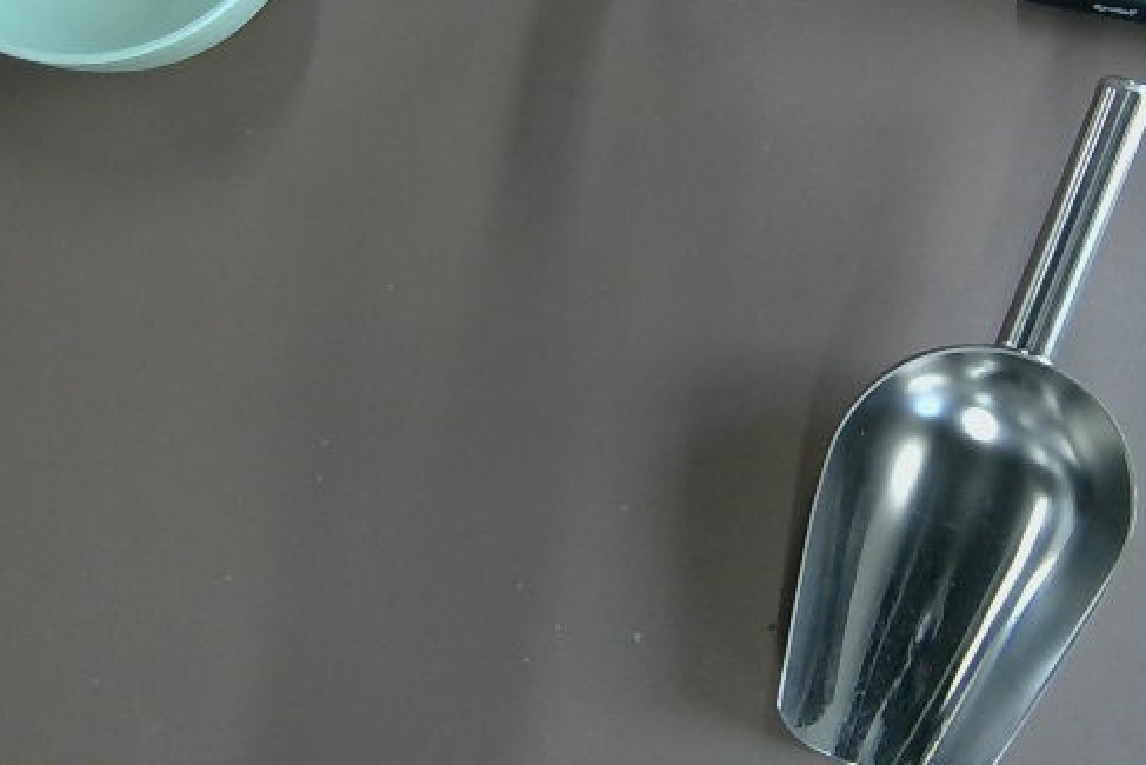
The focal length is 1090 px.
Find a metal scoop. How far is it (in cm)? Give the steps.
Location: (963, 591)
Endpoints: (884, 375), (1133, 482)
Size in the image = √((1133 − 884)² + (482 − 375)²) = 271 px
Physical size ≈ 8.2 cm
Distance from the camera = focal length × physical size / size in the image = 1090 × 8.2 / 271 = 33.0 cm
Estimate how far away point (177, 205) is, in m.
0.390
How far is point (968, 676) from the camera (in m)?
0.351
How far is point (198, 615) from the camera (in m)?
0.368
